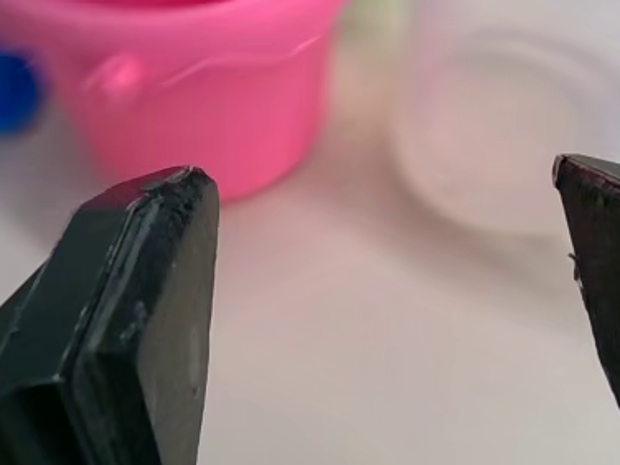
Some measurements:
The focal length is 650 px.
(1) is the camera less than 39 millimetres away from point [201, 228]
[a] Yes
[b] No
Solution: [b]
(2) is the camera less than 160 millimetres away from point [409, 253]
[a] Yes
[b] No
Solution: [b]
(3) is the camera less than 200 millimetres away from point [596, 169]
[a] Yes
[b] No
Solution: [a]
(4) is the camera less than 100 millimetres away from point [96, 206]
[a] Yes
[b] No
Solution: [a]
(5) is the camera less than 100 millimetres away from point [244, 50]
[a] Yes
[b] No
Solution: [b]
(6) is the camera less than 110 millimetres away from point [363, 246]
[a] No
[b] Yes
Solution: [a]
